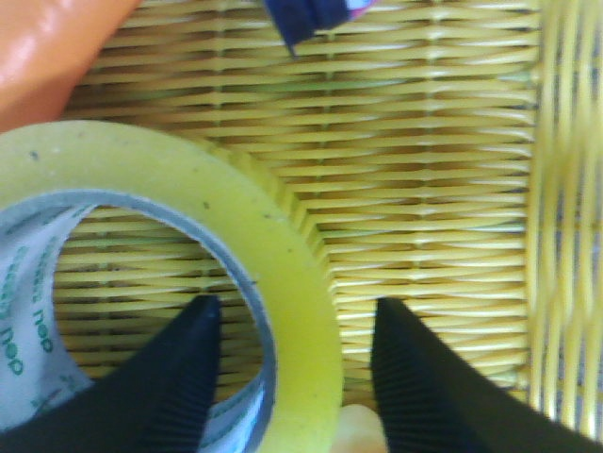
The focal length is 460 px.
Q: Need depth of the point at (22, 209) from the camera. Answer in meters. Leave out the unit.
A: 0.11
Q: Depth of the point at (103, 395) from the viewer? Answer in meters. Leave out the unit.
A: 0.07
Q: The point at (495, 283) to the point at (103, 395), how far? Answer in meters. Leave out the unit.
A: 0.13
Q: Tell me how far into the scene the point at (27, 100) sits, measured from the camera. Answer in meters. Leave out the unit.
A: 0.12
Q: Range to the point at (149, 19)? Answer in meters. Leave out the unit.
A: 0.14
Q: Compute the depth of the point at (358, 22) in camera coordinates. Answer in meters. Leave out the unit.
A: 0.14
Q: Work out how far the point at (495, 283) is from the camera's viewpoint. Answer in meters. Leave out the unit.
A: 0.15
Q: Compute the depth of the point at (214, 189) in camera coordinates. Answer in meters. Leave out the unit.
A: 0.10
